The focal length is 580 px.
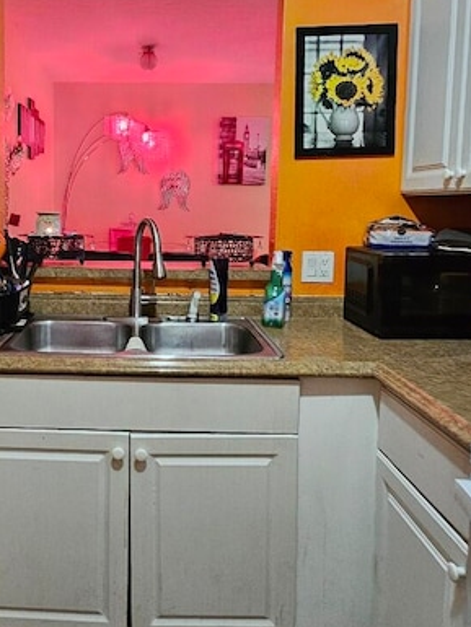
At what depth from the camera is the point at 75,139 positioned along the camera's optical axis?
5375 millimetres

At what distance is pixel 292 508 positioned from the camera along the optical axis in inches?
63.3

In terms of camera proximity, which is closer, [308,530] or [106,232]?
[308,530]

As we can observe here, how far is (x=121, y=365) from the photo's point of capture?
4.77 feet

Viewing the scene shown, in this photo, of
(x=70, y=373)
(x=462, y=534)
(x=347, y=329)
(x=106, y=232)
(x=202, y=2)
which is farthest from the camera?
(x=106, y=232)

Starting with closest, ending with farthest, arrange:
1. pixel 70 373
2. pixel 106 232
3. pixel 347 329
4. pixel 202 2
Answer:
pixel 70 373 < pixel 347 329 < pixel 202 2 < pixel 106 232

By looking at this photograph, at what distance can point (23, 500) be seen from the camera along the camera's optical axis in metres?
1.50

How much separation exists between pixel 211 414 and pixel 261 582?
470 millimetres

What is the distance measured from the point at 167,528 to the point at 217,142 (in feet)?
15.1

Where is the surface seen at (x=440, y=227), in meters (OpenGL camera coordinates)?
(0.68, 0.31, -2.14)

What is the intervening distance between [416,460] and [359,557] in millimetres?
428

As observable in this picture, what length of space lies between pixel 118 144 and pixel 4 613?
4631 millimetres

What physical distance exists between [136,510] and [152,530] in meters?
0.07

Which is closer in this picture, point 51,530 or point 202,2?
point 51,530

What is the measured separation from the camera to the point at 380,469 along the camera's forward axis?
1.59m

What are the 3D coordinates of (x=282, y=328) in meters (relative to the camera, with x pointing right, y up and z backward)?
(0.13, -0.04, -1.91)

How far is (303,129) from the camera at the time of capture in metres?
1.99

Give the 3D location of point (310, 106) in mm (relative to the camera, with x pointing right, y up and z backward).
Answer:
(242, 709, -1974)

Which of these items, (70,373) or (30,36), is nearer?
(70,373)

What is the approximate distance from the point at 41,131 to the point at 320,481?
4195 millimetres

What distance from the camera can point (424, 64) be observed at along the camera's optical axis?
1.89m

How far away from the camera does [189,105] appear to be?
5489 mm

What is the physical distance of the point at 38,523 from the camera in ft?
4.97
